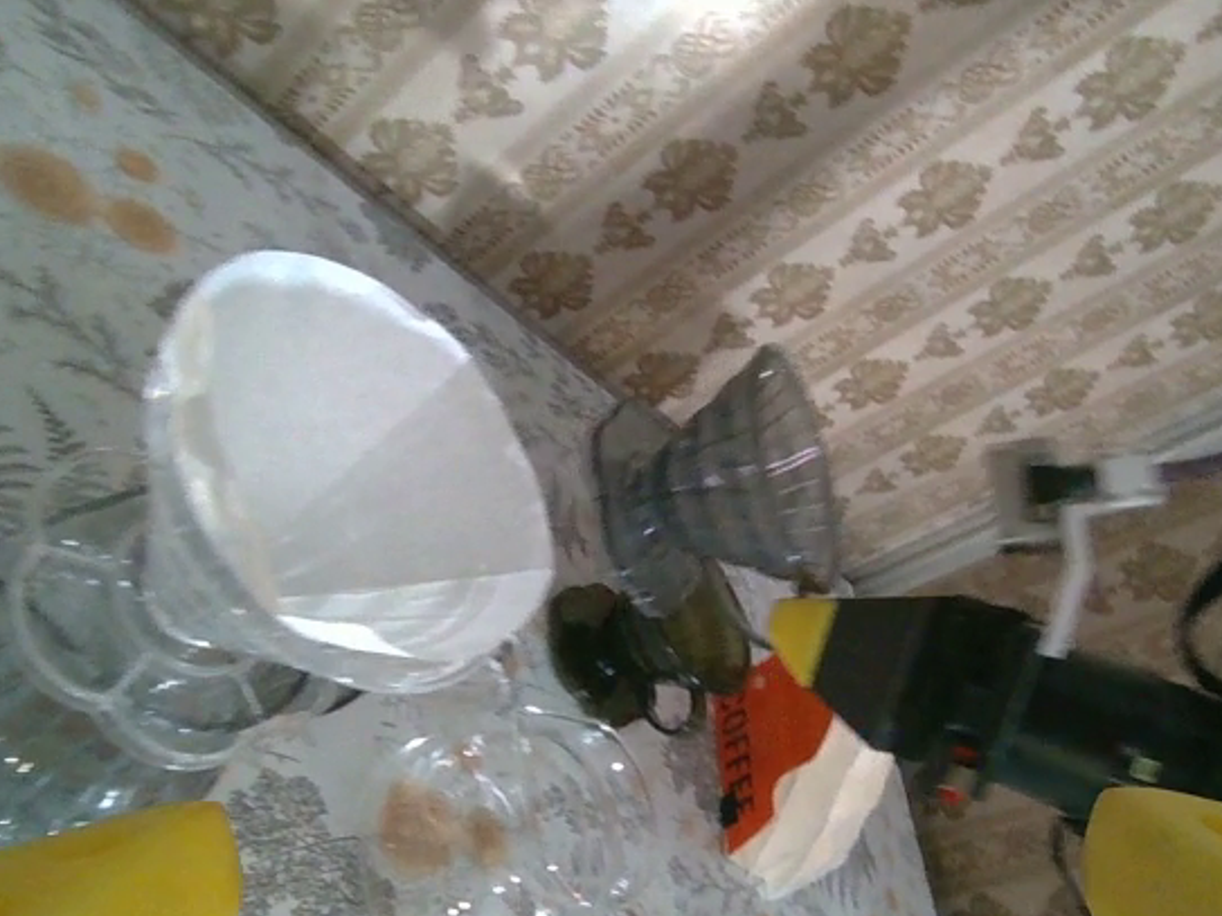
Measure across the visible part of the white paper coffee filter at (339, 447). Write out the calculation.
Actual size ≈ 10.1 cm
Edge pixels: (230, 264), (466, 657)
Size in pixels = √((466 - 230)² + (657 - 264)²) = 458 px
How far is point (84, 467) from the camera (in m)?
0.34
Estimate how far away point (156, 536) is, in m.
0.18
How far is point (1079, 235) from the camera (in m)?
0.70
